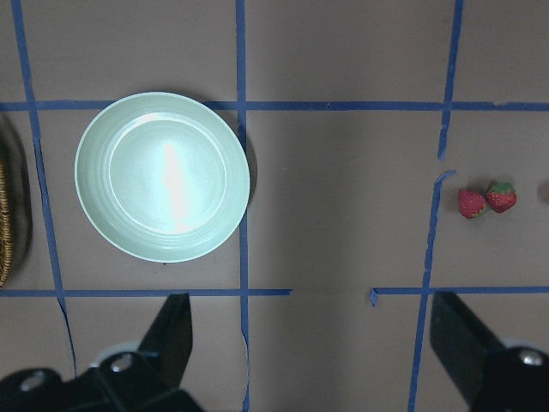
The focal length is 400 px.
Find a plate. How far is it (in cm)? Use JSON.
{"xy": [163, 172], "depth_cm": 47.4}
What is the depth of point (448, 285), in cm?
53.0
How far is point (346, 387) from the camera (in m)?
0.569
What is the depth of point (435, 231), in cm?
50.9
